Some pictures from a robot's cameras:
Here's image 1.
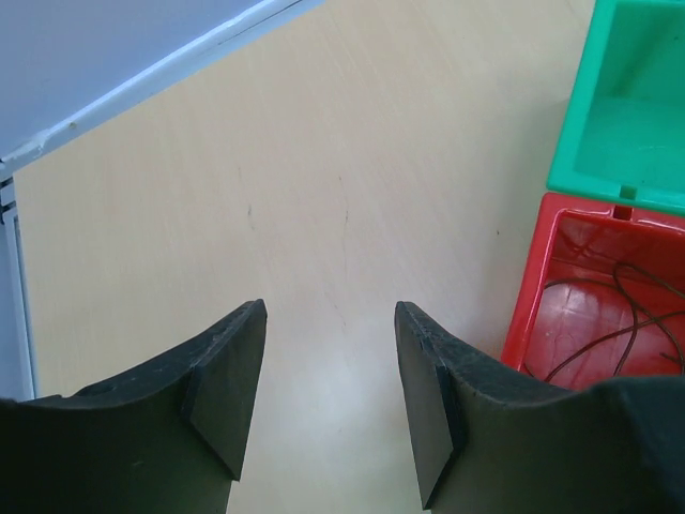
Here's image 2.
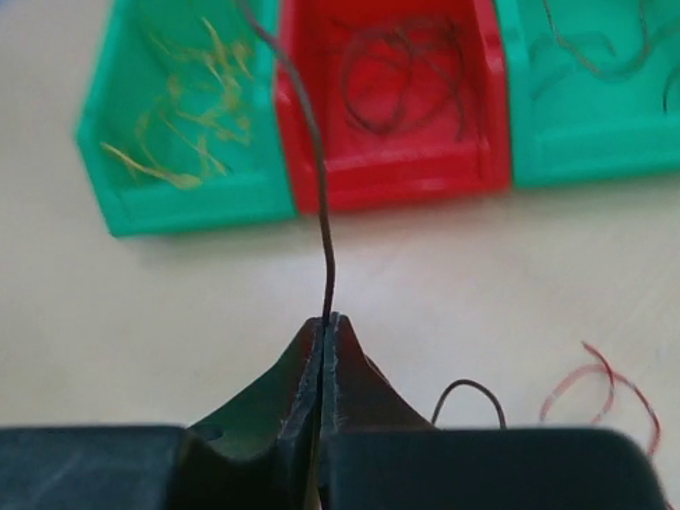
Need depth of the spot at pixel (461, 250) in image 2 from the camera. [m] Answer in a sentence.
The photo places the spot at pixel (461, 250) in image 2 at a depth of 0.312 m.
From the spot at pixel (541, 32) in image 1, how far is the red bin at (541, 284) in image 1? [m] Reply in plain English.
Straight-line distance, the spot at pixel (541, 32) in image 1 to the red bin at (541, 284) in image 1: 0.222 m.
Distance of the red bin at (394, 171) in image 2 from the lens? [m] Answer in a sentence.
The photo places the red bin at (394, 171) in image 2 at a depth of 0.297 m.
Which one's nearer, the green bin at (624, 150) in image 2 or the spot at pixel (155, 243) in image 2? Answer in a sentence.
Of the green bin at (624, 150) in image 2 and the spot at pixel (155, 243) in image 2, the shallower in depth is the green bin at (624, 150) in image 2.
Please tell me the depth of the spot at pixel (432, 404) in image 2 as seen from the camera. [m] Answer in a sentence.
The scene depth at the spot at pixel (432, 404) in image 2 is 0.278 m.
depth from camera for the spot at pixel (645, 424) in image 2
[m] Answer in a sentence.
Measured from the camera, the spot at pixel (645, 424) in image 2 is 0.251 m away.
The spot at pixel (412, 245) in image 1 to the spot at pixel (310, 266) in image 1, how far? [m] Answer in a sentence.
The straight-line distance between the spot at pixel (412, 245) in image 1 and the spot at pixel (310, 266) in image 1 is 0.075 m.
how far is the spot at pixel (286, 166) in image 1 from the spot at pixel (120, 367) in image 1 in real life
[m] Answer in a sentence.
The spot at pixel (120, 367) in image 1 and the spot at pixel (286, 166) in image 1 are 0.206 m apart.
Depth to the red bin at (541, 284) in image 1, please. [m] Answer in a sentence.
The scene depth at the red bin at (541, 284) in image 1 is 0.194 m.
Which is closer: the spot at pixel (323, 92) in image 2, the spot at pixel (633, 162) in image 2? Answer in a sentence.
Looking at the spot at pixel (323, 92) in image 2 and the spot at pixel (633, 162) in image 2, what sits nearer the lens is the spot at pixel (633, 162) in image 2.
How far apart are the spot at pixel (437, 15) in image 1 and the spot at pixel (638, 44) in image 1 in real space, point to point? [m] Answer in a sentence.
The distance separating the spot at pixel (437, 15) in image 1 and the spot at pixel (638, 44) in image 1 is roughly 0.154 m.
